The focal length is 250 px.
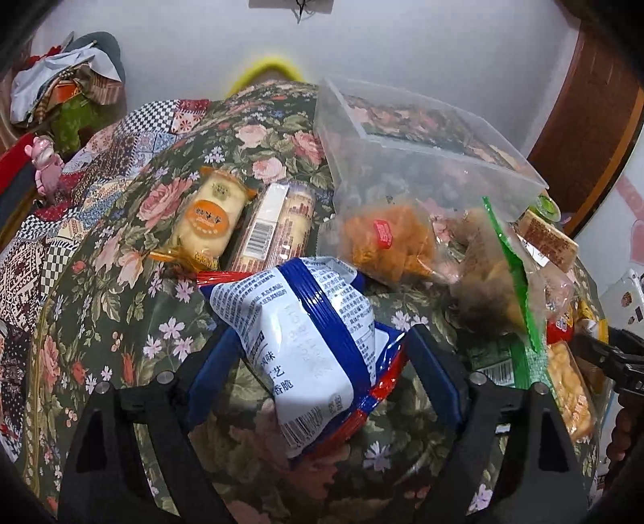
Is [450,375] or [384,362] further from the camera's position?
[384,362]

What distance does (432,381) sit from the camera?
7.5cm

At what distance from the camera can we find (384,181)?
168 mm

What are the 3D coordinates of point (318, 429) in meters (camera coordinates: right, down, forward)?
(-0.002, 0.068, 0.082)

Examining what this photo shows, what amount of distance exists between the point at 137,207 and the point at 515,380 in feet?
1.03

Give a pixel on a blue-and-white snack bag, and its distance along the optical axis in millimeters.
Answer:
(306, 323), 94 millimeters

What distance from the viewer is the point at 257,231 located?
15.9 centimetres

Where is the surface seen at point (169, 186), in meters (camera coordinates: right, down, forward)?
(-0.151, -0.072, 0.202)

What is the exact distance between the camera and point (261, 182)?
0.21m

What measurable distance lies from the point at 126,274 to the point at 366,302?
0.581 feet

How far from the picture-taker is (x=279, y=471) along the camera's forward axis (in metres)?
0.08

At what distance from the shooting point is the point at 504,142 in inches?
9.61

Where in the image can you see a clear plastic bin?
(422, 132)

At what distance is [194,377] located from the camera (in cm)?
6.8

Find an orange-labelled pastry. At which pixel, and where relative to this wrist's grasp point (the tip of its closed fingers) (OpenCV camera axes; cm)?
(209,218), offset (-7.6, -6.3, 2.2)

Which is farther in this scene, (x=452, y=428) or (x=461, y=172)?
(x=461, y=172)

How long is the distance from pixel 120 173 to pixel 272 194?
68.6 centimetres

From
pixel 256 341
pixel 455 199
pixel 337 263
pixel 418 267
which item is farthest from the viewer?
pixel 455 199

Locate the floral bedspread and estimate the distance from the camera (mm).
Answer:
(120, 323), 127 mm

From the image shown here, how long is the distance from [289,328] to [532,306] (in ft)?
0.38

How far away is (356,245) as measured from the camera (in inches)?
5.38

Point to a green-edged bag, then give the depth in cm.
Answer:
[495,274], 10.5 cm

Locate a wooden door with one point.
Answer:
[587, 104]
